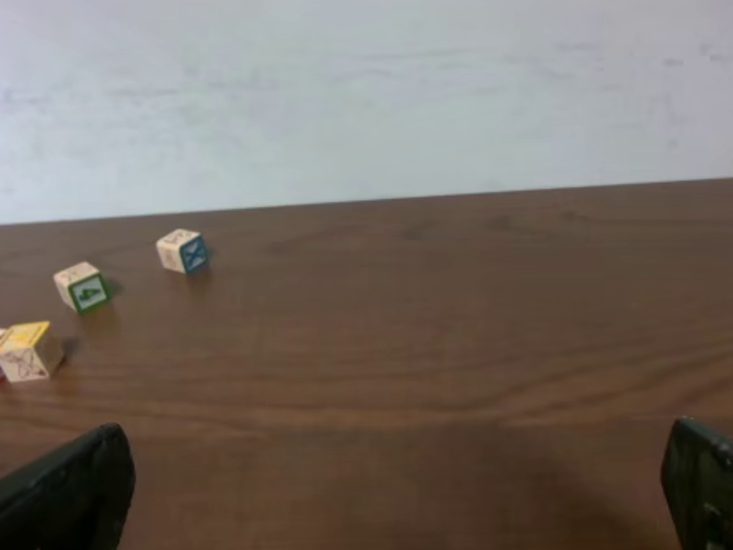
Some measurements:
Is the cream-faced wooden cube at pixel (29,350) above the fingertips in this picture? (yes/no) Yes.
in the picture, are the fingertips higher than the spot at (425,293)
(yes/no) No.
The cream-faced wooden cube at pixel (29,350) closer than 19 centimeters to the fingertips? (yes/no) No.
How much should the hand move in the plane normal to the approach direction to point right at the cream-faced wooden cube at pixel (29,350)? Left: 25.0 centimeters, down: 13.2 centimeters.
